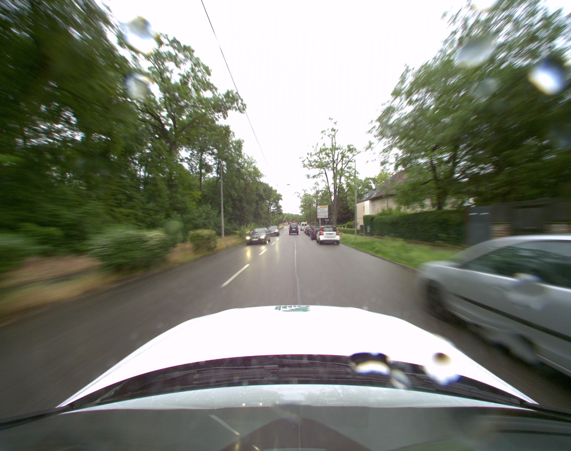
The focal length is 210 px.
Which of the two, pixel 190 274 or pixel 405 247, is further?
pixel 405 247

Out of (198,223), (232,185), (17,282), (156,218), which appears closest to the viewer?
(17,282)

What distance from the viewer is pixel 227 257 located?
11.0 meters

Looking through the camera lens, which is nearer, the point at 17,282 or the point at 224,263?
the point at 17,282

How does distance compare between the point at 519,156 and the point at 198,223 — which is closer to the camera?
the point at 519,156

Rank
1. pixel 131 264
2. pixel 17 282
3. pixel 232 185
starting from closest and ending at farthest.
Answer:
pixel 17 282 → pixel 131 264 → pixel 232 185

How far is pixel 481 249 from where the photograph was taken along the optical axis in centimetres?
281

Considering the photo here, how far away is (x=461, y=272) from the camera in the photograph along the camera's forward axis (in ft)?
9.84

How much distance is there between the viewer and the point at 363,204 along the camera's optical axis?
142 ft

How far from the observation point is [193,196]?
25051mm

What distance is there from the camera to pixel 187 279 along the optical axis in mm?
6482

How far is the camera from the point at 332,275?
252 inches

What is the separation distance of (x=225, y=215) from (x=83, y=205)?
24.2 meters

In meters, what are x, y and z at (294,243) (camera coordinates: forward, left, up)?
(18.09, -0.41, -1.61)

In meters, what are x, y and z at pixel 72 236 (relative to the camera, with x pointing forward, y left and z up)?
(12.52, 12.73, -0.71)

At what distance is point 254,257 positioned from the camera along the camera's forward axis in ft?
33.8

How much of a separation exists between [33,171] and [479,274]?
19.3 metres

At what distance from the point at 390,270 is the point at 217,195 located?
33487 millimetres

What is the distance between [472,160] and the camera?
412 inches

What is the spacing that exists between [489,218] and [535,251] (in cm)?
947

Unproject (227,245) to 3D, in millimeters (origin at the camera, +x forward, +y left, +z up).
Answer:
(16783, 4910, -1675)

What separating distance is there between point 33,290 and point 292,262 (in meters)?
6.98

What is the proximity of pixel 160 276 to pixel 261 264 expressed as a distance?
11.4 ft
